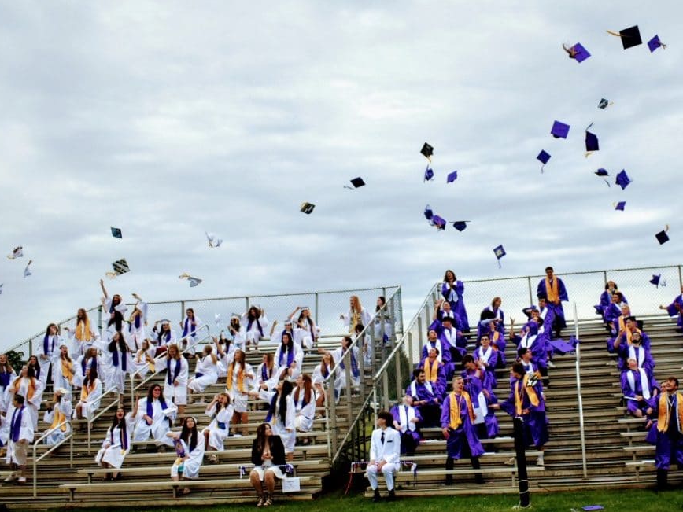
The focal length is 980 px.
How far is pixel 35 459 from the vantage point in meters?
16.7

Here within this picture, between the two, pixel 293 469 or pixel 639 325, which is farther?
pixel 639 325

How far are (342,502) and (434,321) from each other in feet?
22.2

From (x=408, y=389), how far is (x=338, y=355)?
108 inches

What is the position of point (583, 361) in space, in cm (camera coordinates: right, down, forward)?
(496, 217, 1983)

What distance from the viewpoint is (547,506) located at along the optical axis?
12.7 m

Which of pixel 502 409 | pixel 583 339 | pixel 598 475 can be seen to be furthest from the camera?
pixel 583 339

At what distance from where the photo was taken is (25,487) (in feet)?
57.1

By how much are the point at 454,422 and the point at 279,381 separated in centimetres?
506

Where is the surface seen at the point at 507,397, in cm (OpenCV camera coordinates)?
(311, 265, 1812)

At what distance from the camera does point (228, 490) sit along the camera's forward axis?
52.1 feet

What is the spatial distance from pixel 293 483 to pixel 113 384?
816 centimetres

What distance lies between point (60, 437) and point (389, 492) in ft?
26.0

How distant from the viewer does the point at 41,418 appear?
21.8m

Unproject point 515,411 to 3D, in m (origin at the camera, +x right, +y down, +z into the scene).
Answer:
(2.73, 2.44, 15.17)

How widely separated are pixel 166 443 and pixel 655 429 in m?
8.88

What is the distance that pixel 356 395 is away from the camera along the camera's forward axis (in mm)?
18778

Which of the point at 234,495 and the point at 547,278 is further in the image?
the point at 547,278

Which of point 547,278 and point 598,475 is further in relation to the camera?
point 547,278

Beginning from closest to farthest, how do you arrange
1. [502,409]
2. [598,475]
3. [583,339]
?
[598,475] < [502,409] < [583,339]

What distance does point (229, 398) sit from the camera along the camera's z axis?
18411 millimetres

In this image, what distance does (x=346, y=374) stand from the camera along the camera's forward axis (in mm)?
17205

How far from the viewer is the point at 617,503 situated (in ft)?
41.0
